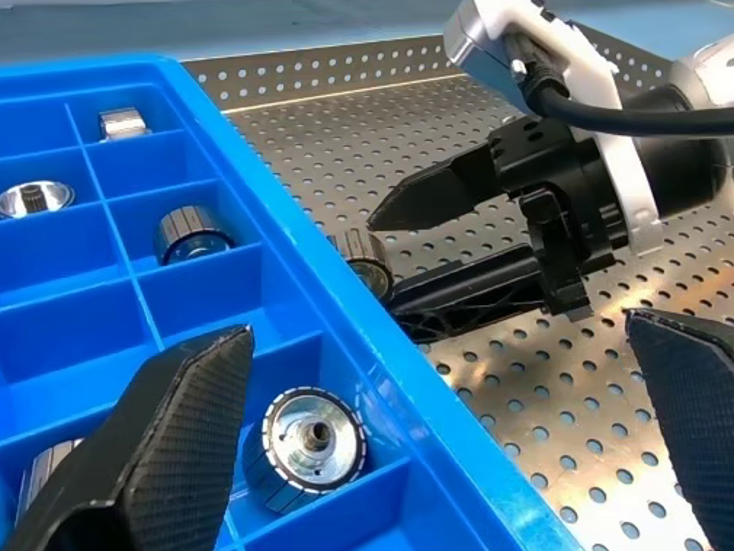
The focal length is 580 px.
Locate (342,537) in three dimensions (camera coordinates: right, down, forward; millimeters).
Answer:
(-7, 79, 174)

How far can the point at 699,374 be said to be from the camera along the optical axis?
0.264 feet

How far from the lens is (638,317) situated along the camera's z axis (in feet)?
0.32

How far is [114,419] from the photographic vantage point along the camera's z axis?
0.07 meters

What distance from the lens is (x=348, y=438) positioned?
7.46 inches

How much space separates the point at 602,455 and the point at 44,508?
22.4 centimetres

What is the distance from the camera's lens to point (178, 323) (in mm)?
235

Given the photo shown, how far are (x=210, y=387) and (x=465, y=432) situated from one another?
0.09 meters

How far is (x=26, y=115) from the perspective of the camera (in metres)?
0.28

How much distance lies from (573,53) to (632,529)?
0.567 feet

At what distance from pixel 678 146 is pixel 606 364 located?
0.12 m

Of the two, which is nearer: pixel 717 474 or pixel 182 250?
pixel 717 474

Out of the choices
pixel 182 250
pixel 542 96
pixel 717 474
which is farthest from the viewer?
pixel 182 250

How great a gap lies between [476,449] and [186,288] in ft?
0.43

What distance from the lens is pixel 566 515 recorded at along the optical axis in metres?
0.22

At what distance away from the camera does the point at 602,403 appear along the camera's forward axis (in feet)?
0.84

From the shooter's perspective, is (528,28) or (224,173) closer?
(528,28)

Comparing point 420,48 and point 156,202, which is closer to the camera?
point 156,202

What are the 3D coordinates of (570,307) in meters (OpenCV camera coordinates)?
(0.079, 0.013, 0.221)

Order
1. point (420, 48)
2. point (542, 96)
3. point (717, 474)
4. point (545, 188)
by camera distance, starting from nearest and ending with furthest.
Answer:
point (717, 474), point (542, 96), point (545, 188), point (420, 48)

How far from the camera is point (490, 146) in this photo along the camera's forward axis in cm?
21.7

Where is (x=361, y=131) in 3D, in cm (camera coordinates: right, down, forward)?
(-0.5, -11.0, 43.7)

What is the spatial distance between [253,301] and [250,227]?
0.109ft
